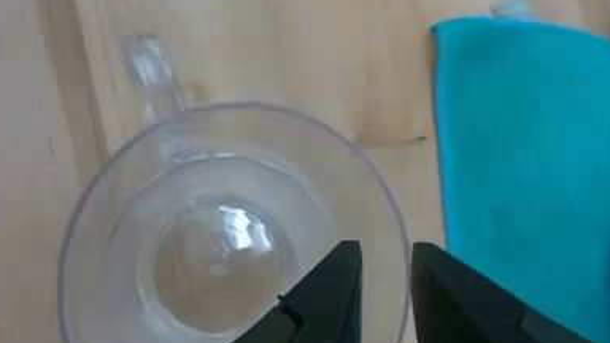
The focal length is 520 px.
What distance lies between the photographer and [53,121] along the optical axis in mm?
177

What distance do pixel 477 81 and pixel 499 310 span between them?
0.534 feet

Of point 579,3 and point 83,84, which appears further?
point 579,3

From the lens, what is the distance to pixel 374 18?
0.213 m

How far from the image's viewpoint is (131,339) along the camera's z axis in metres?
0.173

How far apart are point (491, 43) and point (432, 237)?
89 mm

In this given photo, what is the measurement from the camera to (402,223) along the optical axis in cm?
20.3

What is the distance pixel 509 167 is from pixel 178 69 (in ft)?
0.456

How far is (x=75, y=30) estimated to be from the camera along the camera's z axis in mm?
183

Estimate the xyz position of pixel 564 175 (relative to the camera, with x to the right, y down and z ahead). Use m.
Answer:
(0.113, 0.002, 0.216)

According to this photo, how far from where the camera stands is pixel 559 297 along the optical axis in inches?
8.20

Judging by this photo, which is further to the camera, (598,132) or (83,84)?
(598,132)

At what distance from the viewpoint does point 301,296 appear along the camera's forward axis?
79 millimetres

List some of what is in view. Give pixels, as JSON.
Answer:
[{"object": "clear glass cup", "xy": [218, 256]}]

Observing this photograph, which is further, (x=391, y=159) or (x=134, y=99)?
(x=391, y=159)

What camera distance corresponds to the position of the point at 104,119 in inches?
7.14

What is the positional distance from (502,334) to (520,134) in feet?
0.558

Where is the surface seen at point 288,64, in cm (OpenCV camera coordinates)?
(-0.6, -4.2, 20.1)
